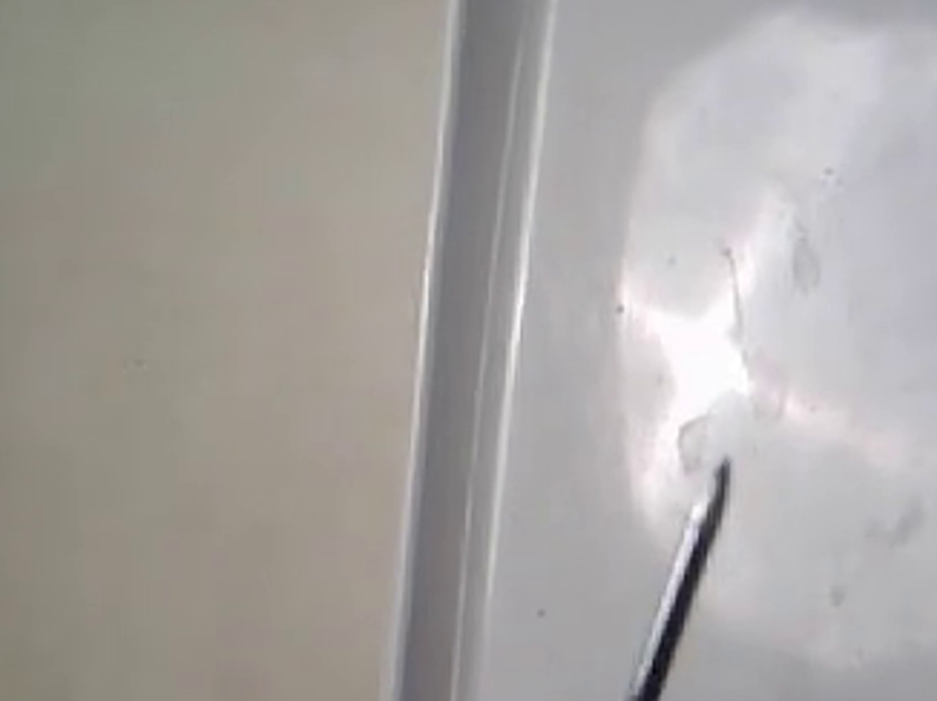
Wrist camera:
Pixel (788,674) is 0 inches above the work surface.
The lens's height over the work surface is 7 inches.
